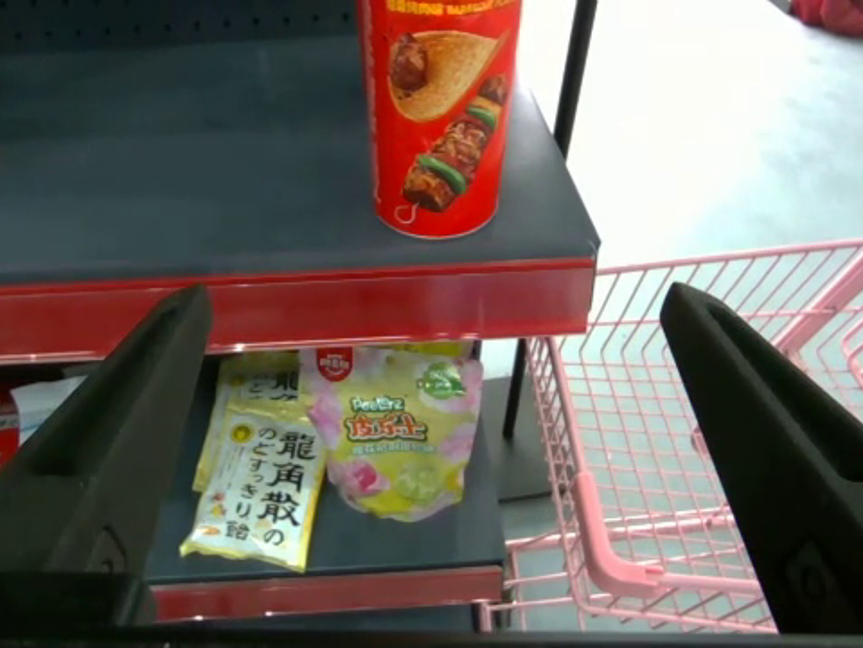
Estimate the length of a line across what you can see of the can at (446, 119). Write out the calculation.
Physical span ~ 6.3 cm
Opposite edges: (369, 119), (507, 119)
Span in pixels = 507 - 369 = 138 px
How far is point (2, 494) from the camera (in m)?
0.073
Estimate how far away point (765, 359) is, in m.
0.099
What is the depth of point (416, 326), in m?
0.299
